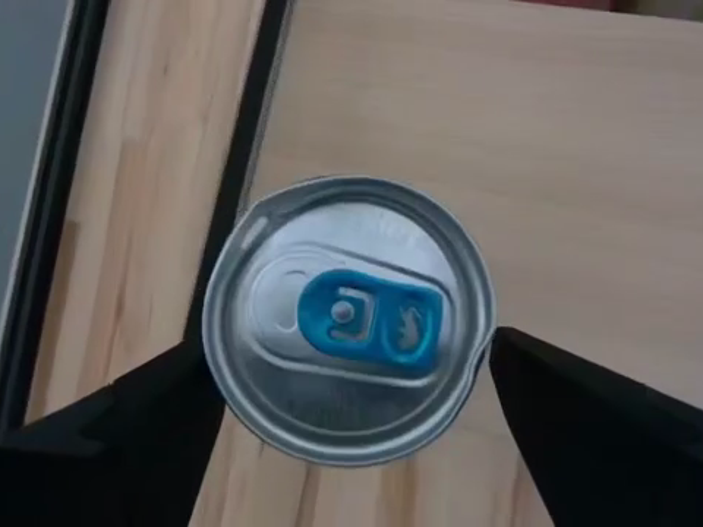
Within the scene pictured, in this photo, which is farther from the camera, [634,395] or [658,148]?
[658,148]

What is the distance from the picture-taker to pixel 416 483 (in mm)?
341

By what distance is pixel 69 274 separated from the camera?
0.361 meters

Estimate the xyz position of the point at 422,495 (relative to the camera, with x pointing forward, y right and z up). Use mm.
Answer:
(340, 50, -166)

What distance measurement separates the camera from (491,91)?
0.711 ft

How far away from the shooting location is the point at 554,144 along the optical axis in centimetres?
21.3

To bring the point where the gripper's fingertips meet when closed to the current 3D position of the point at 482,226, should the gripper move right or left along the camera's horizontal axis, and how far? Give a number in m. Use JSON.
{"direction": "right", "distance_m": 0.053}

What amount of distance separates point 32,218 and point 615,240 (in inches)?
15.00

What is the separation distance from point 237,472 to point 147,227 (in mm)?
201

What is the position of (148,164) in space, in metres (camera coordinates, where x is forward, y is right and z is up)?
(0.367, -0.161, 0.078)

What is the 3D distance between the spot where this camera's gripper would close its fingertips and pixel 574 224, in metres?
0.140

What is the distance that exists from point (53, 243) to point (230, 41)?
21.3 cm

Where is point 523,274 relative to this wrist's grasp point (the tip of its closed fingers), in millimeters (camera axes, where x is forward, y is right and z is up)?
(98, 70, 15)

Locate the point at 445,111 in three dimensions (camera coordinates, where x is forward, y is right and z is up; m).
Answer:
(0.217, 0.042, 0.068)

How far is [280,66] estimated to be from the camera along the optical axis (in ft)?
0.725

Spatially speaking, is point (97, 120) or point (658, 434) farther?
point (97, 120)

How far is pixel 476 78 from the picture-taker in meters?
0.218

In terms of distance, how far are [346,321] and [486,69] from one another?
17.4cm

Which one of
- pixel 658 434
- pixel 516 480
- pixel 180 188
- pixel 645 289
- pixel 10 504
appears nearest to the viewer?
pixel 10 504

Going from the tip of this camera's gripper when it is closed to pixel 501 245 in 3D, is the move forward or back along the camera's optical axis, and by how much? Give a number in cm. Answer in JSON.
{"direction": "forward", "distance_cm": 10.0}

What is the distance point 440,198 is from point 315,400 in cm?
14.5

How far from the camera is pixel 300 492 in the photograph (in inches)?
13.65

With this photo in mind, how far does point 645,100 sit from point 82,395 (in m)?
0.407

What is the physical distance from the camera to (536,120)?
0.703 feet

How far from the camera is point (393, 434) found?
0.280 ft

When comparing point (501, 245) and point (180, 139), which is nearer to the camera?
point (501, 245)

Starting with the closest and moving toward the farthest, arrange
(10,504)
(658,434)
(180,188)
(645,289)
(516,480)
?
(10,504) → (658,434) → (645,289) → (516,480) → (180,188)
